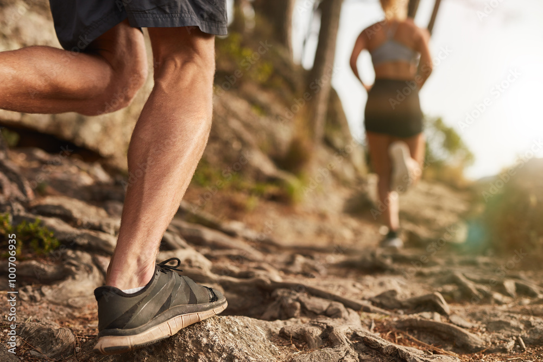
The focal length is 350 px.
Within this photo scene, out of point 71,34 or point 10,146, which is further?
point 10,146

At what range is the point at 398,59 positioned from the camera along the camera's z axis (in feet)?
12.1

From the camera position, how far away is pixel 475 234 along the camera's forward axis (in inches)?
170

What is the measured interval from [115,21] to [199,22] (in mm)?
353

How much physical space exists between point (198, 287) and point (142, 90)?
172 inches

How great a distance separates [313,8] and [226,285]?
534 inches

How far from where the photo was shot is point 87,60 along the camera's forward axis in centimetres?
144

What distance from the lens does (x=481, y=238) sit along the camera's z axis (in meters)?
4.17

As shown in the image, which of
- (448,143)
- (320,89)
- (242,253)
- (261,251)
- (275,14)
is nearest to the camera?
(242,253)

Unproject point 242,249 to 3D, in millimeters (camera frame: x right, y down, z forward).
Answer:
(-262, 618, 3121)

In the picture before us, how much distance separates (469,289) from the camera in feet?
7.46

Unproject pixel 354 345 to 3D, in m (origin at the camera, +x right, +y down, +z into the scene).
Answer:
(0.33, 0.66, 1.37)

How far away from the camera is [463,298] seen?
2.24 meters

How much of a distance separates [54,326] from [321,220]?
5219 millimetres

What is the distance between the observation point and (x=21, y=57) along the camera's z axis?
1204 millimetres

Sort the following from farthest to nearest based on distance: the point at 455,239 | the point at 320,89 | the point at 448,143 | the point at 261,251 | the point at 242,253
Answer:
1. the point at 448,143
2. the point at 320,89
3. the point at 455,239
4. the point at 261,251
5. the point at 242,253

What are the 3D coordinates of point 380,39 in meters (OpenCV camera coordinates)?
(1.19, -1.55, 3.77)

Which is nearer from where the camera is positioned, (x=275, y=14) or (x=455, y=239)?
(x=455, y=239)

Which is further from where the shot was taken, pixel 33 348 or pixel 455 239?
pixel 455 239

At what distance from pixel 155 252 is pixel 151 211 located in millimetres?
137

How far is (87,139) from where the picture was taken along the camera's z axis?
4.15 metres

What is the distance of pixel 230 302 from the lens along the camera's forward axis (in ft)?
6.49

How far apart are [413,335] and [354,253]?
2.28 metres
